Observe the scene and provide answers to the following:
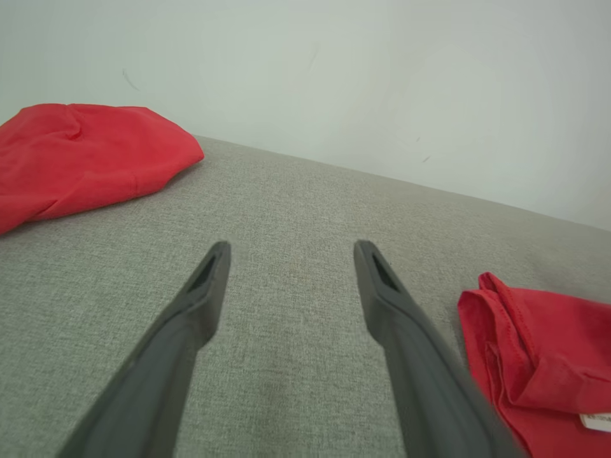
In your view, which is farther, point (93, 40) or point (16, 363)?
point (93, 40)

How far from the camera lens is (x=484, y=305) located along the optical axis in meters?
0.21

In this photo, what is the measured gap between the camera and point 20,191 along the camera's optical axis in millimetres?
198

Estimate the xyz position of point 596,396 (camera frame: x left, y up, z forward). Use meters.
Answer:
(-0.160, -0.093, 0.174)

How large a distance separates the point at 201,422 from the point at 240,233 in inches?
5.10

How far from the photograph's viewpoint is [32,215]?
19.0 cm

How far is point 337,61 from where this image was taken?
1.650 feet

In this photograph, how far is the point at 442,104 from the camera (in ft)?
1.80

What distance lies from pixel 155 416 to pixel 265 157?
0.35 m

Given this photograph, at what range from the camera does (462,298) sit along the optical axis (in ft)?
0.72

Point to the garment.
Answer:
(568, 362)

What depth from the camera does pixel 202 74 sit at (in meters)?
0.50

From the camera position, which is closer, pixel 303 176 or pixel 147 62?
pixel 303 176

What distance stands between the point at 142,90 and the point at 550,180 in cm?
79.7

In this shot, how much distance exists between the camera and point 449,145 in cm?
59.1

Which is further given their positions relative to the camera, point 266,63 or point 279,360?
point 266,63

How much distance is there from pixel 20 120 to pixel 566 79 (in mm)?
778

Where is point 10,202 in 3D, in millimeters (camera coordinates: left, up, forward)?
(185, 16, 179)
